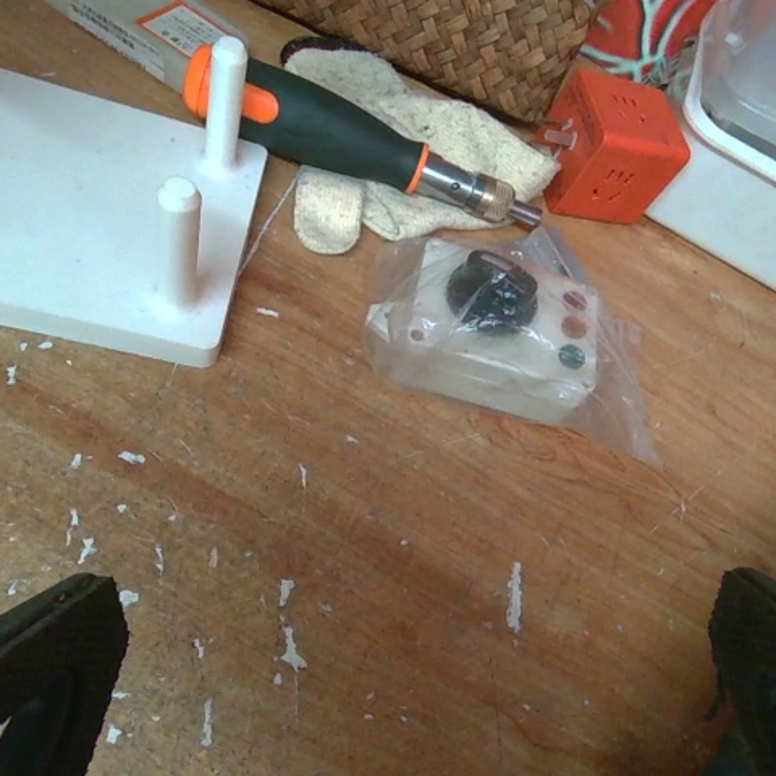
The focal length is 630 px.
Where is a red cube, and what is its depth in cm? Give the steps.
Location: (611, 162)
Opposite edges: (538, 128), (676, 174)
Apparent size = √((676 - 538)² + (174 - 128)²) = 145 px
Real size ≈ 8.5 cm
Distance from the camera = focal length × real size / apparent size = 630 × 8.5 / 145 = 36.9 cm
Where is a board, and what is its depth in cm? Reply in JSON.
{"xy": [46, 210], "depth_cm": 24.7}
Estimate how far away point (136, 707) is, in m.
0.191
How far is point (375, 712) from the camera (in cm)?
21.2
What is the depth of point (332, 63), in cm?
36.0
